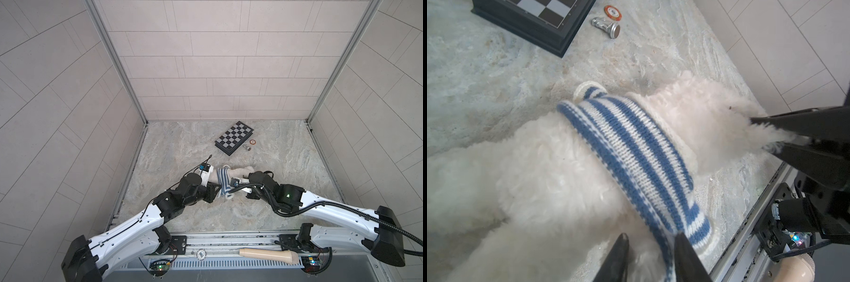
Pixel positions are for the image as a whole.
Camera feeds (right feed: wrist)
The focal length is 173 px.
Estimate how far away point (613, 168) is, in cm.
10.0
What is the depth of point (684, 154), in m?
0.12
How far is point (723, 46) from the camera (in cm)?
68.1
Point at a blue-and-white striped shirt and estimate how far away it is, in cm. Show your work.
Position in the image: (631, 142)
Endpoints: (623, 191), (681, 156)
Apparent size = √((681 − 623)² + (191 − 156)²) = 68 px
True size ≈ 4.3 cm
Depth = focal length × true size ÷ apparent size = 173 × 4.3 ÷ 68 = 10.9 cm
